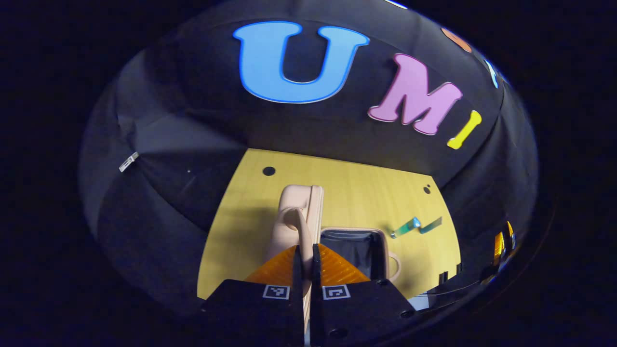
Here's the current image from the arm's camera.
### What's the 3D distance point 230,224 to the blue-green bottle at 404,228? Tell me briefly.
57.1 centimetres or so.

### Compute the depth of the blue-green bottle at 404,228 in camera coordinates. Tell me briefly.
About 43.0 centimetres from the camera.

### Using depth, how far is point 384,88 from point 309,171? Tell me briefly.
Estimated: 44.9 centimetres.

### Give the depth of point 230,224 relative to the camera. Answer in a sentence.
The depth is 41.4 centimetres.

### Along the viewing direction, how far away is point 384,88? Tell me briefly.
34.0 centimetres.

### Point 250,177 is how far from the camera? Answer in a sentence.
The depth is 55.4 centimetres.

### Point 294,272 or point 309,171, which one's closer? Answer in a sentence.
That would be point 294,272.

